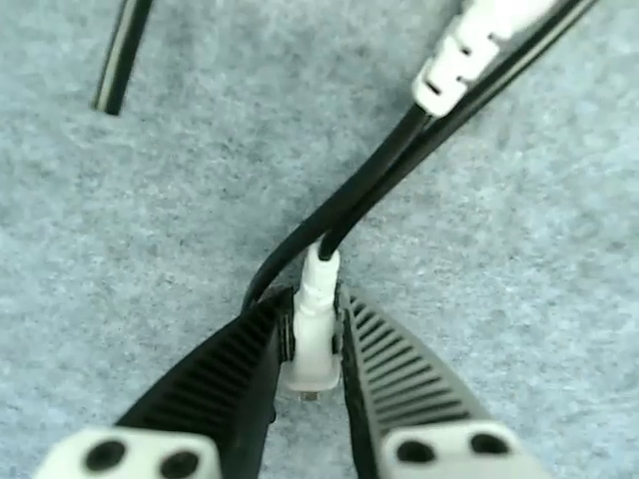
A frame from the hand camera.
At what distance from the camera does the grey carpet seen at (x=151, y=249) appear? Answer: 12.1 centimeters
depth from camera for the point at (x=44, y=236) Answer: 11.9 centimeters
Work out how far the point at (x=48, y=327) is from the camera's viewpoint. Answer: 14.0 centimeters
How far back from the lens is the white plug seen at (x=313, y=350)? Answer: 12.3 centimeters
